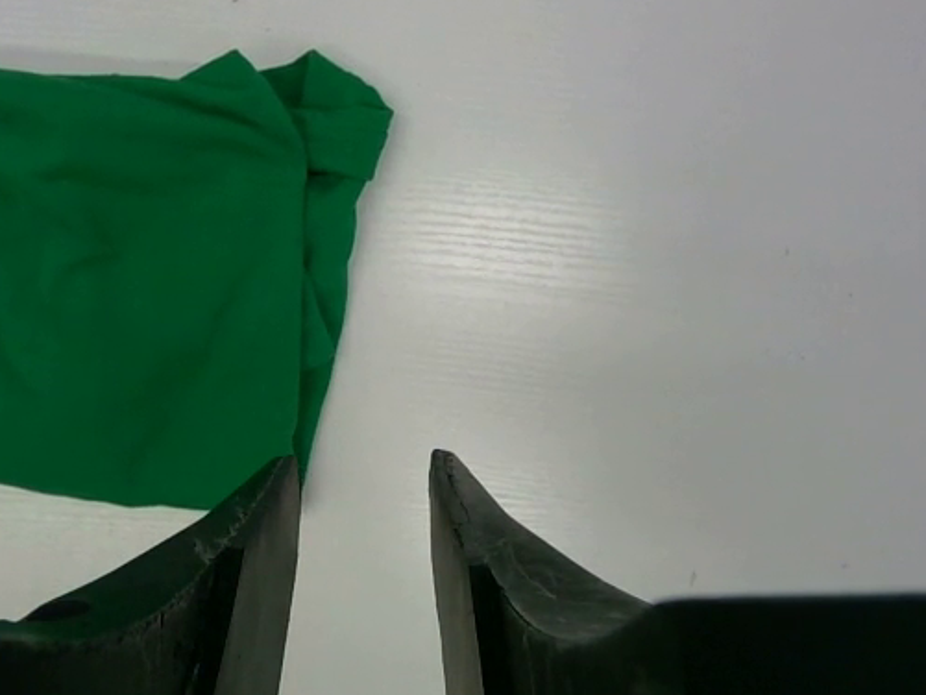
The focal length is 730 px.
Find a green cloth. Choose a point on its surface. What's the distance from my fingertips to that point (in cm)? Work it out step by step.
Where the fingertips would meet: at (364, 467), depth ~ 14.9 cm
Green cloth: at (73, 280), depth ~ 31.1 cm
Ahead = object depth - fingertip depth = 31.1 - 14.9 = 16.2 cm
Right of the fingertips ~ -13.0 cm
Down from the fingertips ~ -5.9 cm
Distance = sqrt(ahead**2 + right**2 + down**2) = sqrt(16.2**2 + (-13.0)**2 + (-5.9)**2) = 21.6 cm
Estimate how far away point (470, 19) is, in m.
0.332
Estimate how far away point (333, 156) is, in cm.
31.7
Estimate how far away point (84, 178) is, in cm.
30.1
